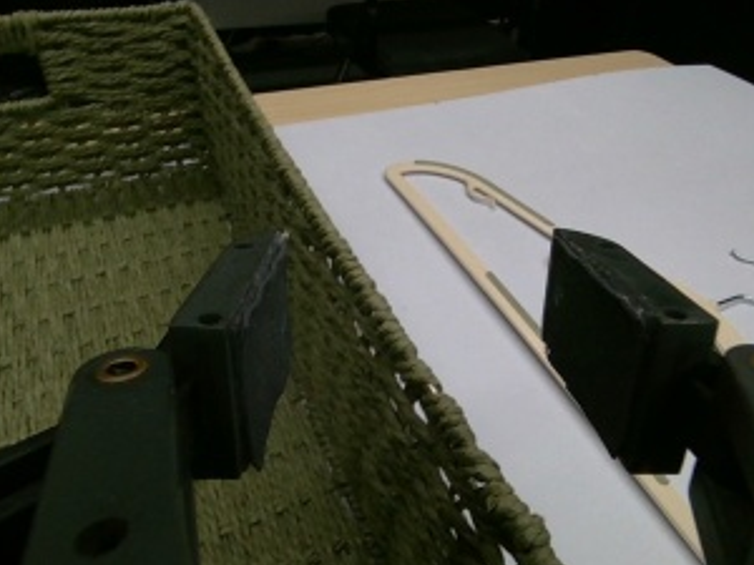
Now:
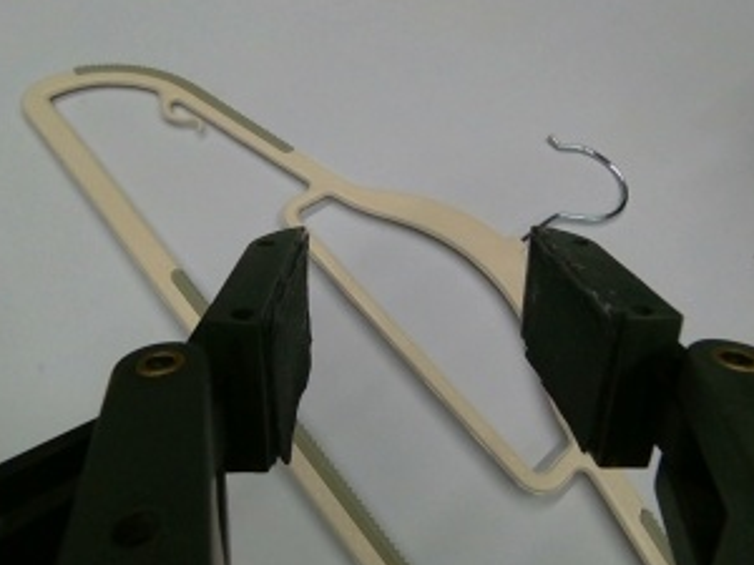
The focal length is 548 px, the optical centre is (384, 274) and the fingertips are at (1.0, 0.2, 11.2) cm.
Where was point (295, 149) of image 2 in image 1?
[554, 225]
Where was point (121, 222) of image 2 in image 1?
[450, 242]
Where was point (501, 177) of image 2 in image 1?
[697, 268]
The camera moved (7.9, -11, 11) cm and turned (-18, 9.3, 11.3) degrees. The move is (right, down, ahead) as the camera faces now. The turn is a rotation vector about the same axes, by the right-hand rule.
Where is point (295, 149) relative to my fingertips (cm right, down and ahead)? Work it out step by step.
Same point in image 1: (554, 225)
Lens distortion: small
Without the rotation = (554, 225) rotated by (18, -9.3, -11.3) degrees = (440, 20)
Disparity in x = 440 - 295 = 145 px
Pixels from centre = 440 - 384 = 56 px
Depth = (focal length * move right - pixels from centre * move ahead) / disparity = (548 * 7.9 - 56 * 11) / 145 = (4329.2 - 616) / 145 = 3713.2 / 145 = 25.6 cm
Right of the camera = (x - centre x) * depth / focal length = (295 - 384) * 25.6 / 548 = -4.2 cm
Down from the camera = (y - centre y) * depth / focal length = (149 - 274) * 25.6 / 548 = -5.8 cm
From the fingertips = (right, down, depth) - fingertips = (-4.2, -5.8, 25.6) - (1.0, 0.2, 11.2) = (-5.2, -6.0, 14.4) cm
Is that point where the fingertips would close? no
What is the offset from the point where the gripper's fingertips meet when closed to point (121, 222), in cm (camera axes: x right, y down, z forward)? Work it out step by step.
Same point in image 1: (450, 242)
Lens distortion: small
Without the rotation = (450, 242) rotated by (18, -9.3, -11.3) degrees = (336, 57)
Disparity in x = 336 - 121 = 215 px
Pixels from centre = 336 - 384 = -48 px
Depth = (focal length * move right - pixels from centre * move ahead) / disparity = (548 * 7.9 - (-48) * 11) / 215 = (4329.2 - (-528)) / 215 = 4857.2 / 215 = 22.6 cm
Right of the camera = (x - centre x) * depth / focal length = (121 - 384) * 22.6 / 548 = -10.8 cm
Down from the camera = (y - centre y) * depth / focal length = (222 - 274) * 22.6 / 548 = -2.1 cm
From the fingertips = (right, down, depth) - fingertips = (-10.8, -2.1, 22.6) - (1.0, 0.2, 11.2) = (-11.8, -2.3, 11.4) cm
Is that point where the fingertips would close? no
